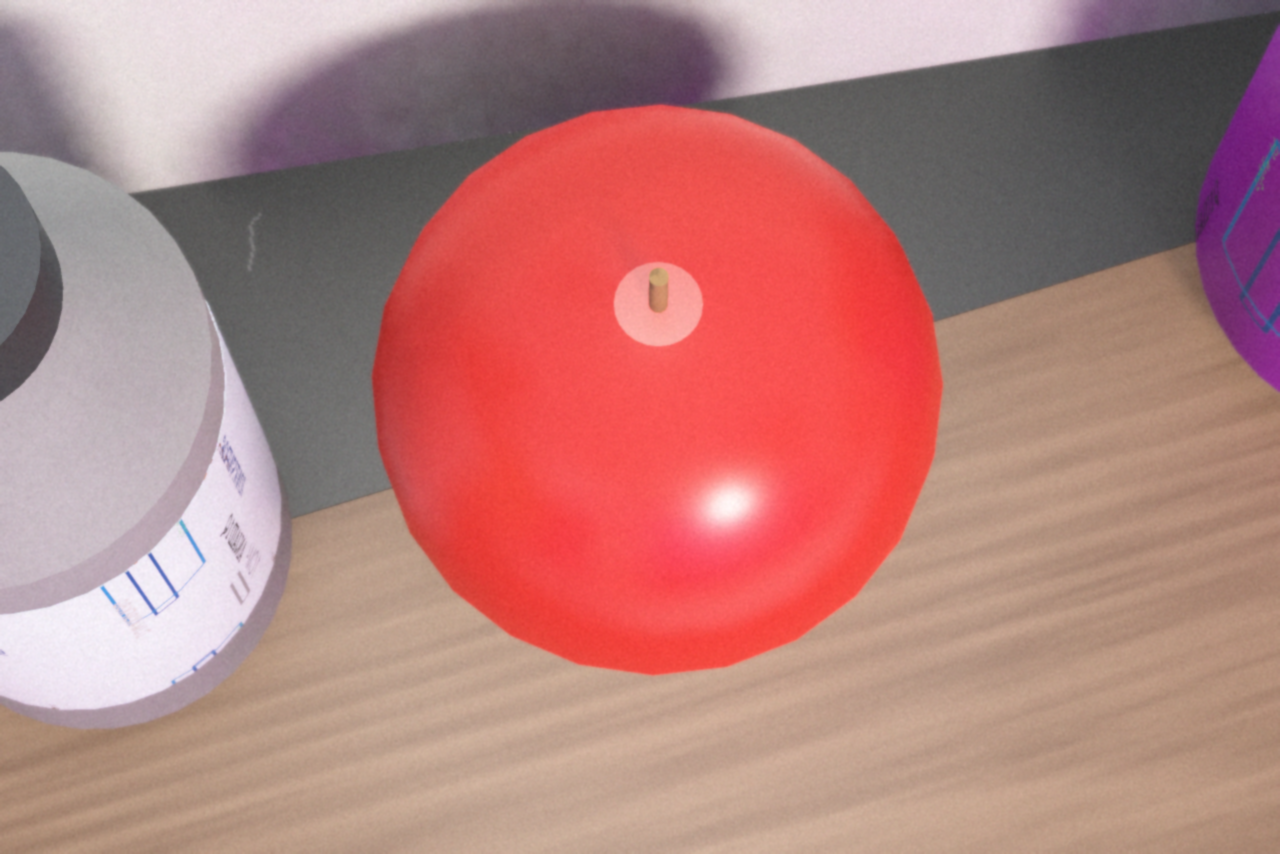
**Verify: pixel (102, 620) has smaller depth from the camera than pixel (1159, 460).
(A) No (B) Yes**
B

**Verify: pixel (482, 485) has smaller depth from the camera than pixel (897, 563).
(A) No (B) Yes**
B

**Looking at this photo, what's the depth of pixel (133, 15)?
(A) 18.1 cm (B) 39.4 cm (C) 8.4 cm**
B

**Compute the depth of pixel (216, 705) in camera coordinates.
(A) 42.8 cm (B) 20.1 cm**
A

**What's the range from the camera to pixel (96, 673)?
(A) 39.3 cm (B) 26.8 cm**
A

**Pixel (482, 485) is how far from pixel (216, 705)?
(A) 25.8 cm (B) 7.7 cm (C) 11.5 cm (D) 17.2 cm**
B

